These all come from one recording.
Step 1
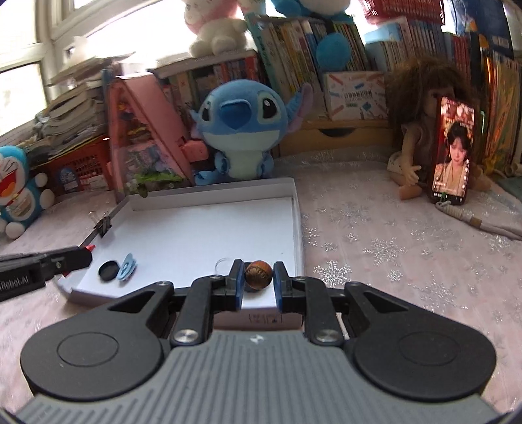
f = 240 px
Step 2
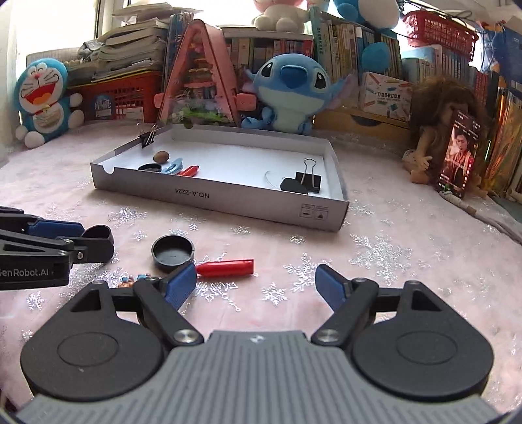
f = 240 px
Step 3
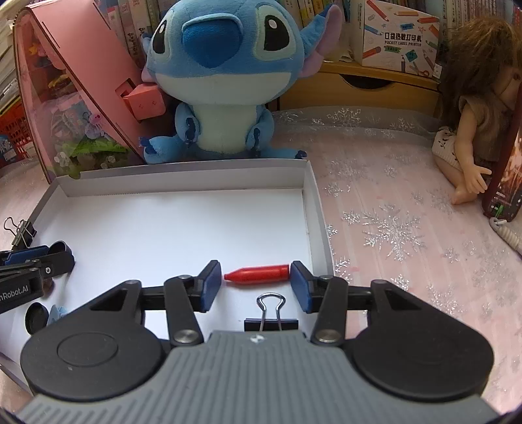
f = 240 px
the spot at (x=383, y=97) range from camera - 27 centimeters
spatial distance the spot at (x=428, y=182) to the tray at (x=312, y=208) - 16 centimeters
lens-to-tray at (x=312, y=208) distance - 19 centimeters
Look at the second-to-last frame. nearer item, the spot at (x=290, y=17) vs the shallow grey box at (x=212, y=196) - The shallow grey box at (x=212, y=196)
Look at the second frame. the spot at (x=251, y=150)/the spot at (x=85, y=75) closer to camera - The spot at (x=251, y=150)
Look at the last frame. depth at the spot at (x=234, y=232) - 20 centimeters
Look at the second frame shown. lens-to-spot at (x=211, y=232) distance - 22 centimeters
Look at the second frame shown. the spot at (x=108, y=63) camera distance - 47 centimeters
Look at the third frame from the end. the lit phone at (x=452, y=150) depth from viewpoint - 28 centimeters
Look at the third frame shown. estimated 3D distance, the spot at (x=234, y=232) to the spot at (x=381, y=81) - 27 centimeters
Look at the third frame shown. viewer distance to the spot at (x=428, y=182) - 23 centimeters
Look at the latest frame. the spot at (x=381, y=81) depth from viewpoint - 26 centimeters
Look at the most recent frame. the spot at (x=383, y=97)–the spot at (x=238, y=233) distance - 26 centimeters
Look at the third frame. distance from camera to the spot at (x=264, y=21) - 15 centimeters
